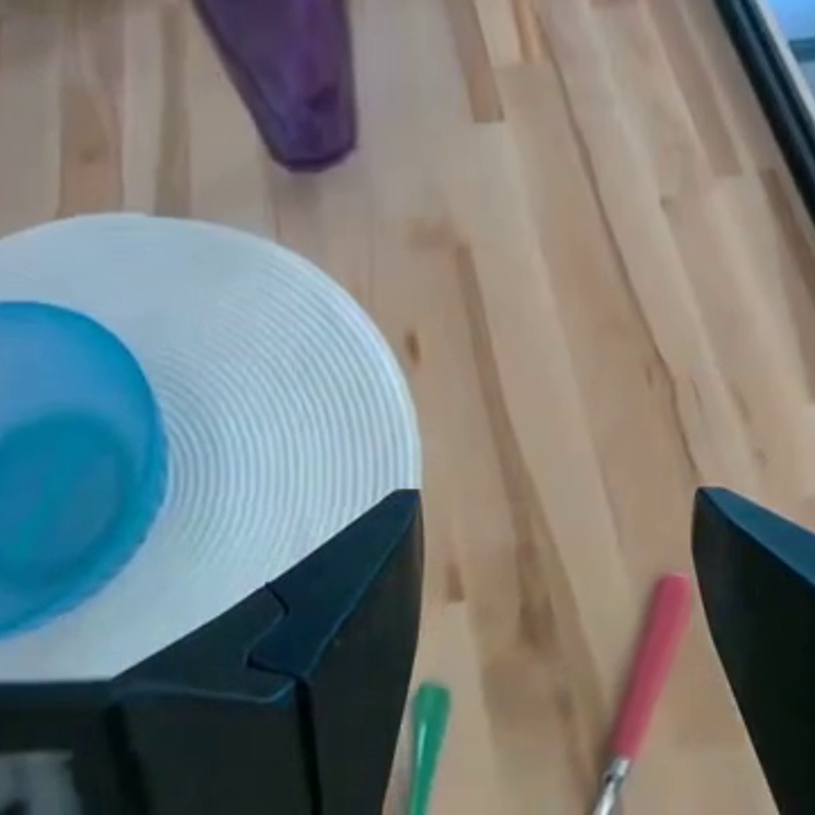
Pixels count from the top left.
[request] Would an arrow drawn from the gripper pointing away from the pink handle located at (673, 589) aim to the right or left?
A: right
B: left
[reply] B
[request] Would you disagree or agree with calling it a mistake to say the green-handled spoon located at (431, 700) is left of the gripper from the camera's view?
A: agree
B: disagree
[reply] B
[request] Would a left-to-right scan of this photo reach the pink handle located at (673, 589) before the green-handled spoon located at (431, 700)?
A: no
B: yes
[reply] A
